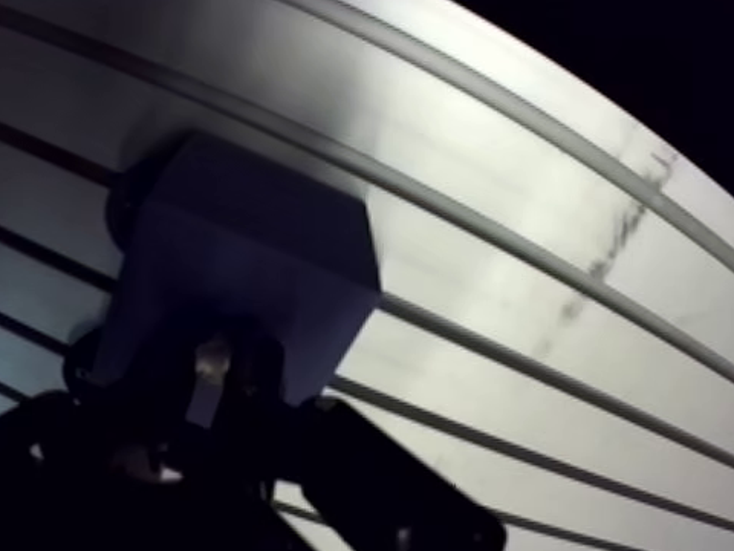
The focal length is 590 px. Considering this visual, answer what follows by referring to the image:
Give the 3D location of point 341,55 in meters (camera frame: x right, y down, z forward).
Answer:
(-0.008, -0.082, 0.207)

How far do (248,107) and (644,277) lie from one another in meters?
0.191

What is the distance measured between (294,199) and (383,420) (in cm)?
13.7

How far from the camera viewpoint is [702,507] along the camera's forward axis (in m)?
0.339

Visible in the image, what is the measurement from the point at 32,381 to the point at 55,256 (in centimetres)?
8.2

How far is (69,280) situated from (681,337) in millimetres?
308

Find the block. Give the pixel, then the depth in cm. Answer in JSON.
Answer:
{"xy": [248, 262], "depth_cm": 16.5}

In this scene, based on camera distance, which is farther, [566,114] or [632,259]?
[632,259]

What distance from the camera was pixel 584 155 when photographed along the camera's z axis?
0.232 metres

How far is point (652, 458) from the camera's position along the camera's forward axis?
0.312 meters

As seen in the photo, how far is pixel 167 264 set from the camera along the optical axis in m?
0.164

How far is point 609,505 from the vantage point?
331mm

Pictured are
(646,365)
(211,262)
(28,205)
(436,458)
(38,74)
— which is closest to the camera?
(211,262)

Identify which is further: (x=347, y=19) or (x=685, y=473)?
(x=685, y=473)

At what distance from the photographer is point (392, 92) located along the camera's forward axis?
21.5 cm

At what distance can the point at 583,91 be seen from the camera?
0.215 meters

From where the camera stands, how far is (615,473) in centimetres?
31.5

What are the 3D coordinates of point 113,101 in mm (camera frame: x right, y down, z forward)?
(-100, -70, 212)
